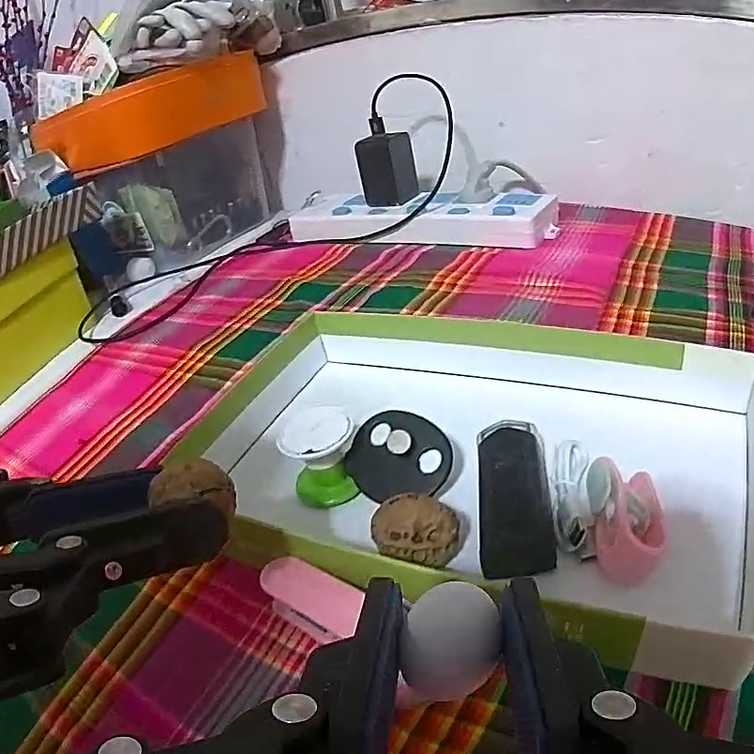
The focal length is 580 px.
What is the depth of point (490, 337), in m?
0.28
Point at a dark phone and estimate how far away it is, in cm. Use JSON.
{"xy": [520, 544], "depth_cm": 19.7}
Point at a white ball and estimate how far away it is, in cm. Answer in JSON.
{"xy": [451, 641], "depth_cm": 10.7}
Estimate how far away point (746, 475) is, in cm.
22.5
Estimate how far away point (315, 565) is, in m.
0.20
